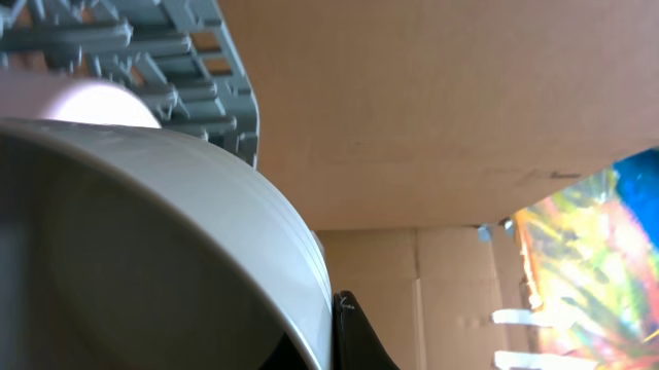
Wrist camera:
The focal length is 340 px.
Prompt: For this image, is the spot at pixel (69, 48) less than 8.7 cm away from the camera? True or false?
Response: false

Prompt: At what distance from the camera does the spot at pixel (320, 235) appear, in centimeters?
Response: roughly 142 cm

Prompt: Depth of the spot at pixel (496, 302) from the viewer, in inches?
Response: roughly 50 in

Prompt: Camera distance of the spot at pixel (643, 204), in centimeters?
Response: roughly 134 cm

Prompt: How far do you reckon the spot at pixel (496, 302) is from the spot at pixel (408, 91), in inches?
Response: roughly 44 in

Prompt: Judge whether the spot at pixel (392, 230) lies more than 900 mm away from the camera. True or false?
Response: true

